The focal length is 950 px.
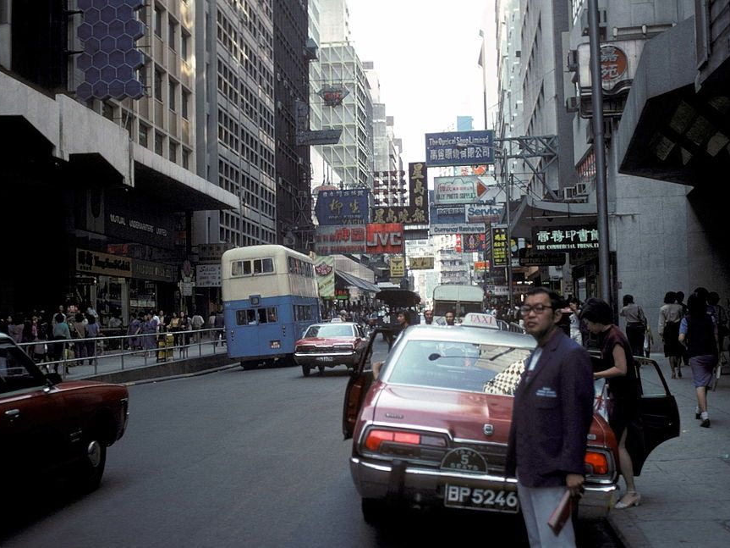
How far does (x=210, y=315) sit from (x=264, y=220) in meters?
17.8

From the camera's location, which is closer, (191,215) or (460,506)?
(460,506)

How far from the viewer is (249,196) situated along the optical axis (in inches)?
2602

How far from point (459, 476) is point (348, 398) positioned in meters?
2.50

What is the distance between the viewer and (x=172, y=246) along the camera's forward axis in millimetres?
45510

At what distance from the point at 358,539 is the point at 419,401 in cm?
114

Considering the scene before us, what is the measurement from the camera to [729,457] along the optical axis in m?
9.60

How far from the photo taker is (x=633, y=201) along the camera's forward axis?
29.9m

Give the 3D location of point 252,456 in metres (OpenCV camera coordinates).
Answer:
(-1.28, 2.08, 10.84)

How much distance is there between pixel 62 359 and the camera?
21.4 m

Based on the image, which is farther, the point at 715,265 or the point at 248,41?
the point at 248,41

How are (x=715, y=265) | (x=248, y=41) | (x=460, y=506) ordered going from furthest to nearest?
(x=248, y=41) → (x=715, y=265) → (x=460, y=506)

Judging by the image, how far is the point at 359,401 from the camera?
8477mm

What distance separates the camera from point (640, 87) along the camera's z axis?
14.9 m

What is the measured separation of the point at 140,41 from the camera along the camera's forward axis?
41.3 m

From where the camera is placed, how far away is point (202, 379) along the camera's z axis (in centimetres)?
2629

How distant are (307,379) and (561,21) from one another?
1218 inches

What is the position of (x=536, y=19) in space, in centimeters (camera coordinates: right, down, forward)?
(1010, -1498, 5620)

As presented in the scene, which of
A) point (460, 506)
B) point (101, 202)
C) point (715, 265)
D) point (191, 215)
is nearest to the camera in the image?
point (460, 506)

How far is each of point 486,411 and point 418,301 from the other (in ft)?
178

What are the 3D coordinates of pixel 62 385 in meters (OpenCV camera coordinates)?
(-2.72, 1.00, 8.51)

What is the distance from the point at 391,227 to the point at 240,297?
3916cm

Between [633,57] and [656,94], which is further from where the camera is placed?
[633,57]
